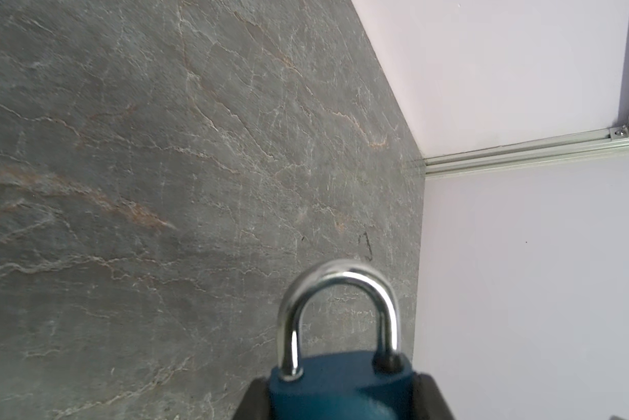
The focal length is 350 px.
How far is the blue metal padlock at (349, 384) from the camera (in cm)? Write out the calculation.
True span ≈ 3.3 cm
Edge pixels: (269, 391), (411, 379)
Span in the image = √((411 − 269)² + (391 − 379)²) = 143 px
Distance from the camera = focal length × true span ÷ span in the image = 350 × 3.3 ÷ 143 = 8.1 cm
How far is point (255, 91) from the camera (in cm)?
30.6
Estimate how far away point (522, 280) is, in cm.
63.3
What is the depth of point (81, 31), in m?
0.189
